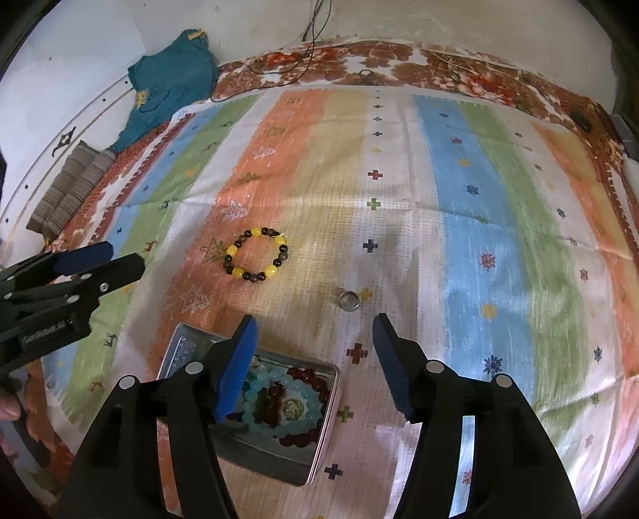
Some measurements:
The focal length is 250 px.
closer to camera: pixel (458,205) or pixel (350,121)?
Pixel (458,205)

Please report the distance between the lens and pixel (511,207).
10.3 inches

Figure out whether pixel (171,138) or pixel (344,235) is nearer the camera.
Pixel (344,235)

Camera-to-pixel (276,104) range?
19.0 inches

